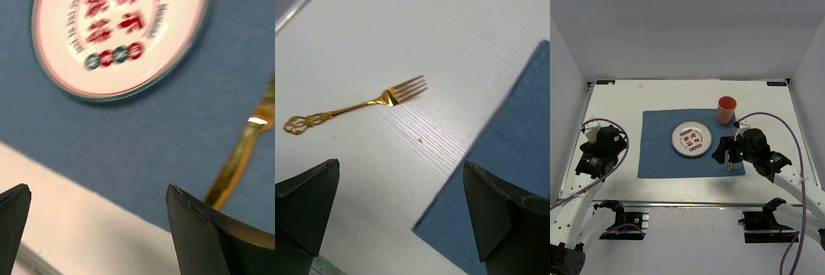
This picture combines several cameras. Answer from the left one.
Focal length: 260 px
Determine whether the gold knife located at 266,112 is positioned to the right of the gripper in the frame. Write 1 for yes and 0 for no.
1
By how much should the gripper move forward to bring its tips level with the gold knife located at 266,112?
91 mm
